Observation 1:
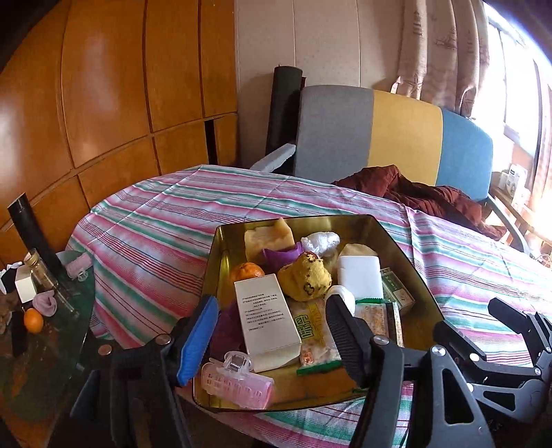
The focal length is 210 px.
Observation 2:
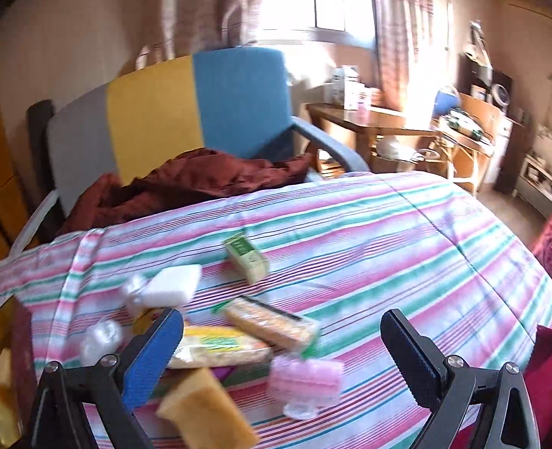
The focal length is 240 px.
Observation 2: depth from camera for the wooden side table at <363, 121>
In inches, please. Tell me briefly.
34.9 inches from the camera.

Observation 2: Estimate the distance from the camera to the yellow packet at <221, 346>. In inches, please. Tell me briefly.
Its depth is about 7.1 inches.

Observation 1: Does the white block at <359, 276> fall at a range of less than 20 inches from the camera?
Yes

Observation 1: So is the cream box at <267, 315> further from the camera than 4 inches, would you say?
Yes

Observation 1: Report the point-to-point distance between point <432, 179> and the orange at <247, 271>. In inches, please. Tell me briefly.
Around 41.2 inches, point to point.

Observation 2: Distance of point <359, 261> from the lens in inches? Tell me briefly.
About 12.6 inches.

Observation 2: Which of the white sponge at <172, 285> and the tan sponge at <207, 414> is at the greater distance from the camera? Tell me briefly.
The more distant is the white sponge.

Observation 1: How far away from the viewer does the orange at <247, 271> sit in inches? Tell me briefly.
Roughly 10.4 inches from the viewpoint.

